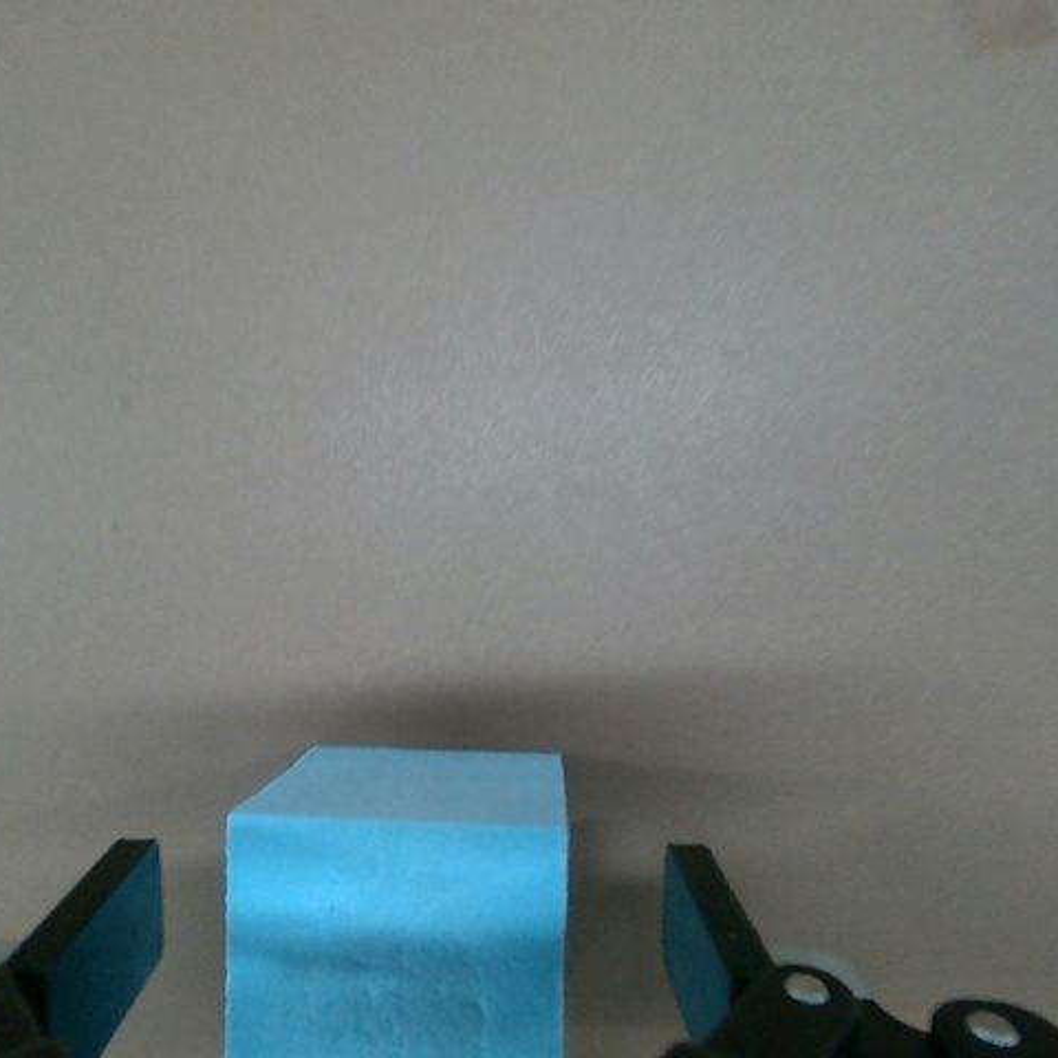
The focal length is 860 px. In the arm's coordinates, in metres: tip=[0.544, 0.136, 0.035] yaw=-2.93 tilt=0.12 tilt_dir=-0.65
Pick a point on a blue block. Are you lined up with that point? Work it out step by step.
Blue block: pixel (397, 876)
Going straight down, the gripper lands at: (416, 861)
Error right in the picture ~ 0.001 m
Error up in the picture ~ 0.006 m
Picture right, in the arm's axes = (cos(yaw), sin(yaw)) = (cos(-2.93), sin(-2.93)) = (-0.978, -0.210)
Picture up, in the arm's axes = (-sin(yaw), cos(yaw)) = (0.210, -0.978)
Move = error right * picture right + error up * picture up = 0.001 * (-0.978, -0.210) + 0.006 * (0.210, -0.978) = (0.000, -0.006) m
Target = tip + move = (0.544, 0.136) + (0.000, -0.006) = (0.544, 0.130) m
Distance to move = sqrt(0.000**2 + (-0.006)**2) = 0.006 m
Lined up (within 0.02 m)? 0.006 < 0.02, so yes
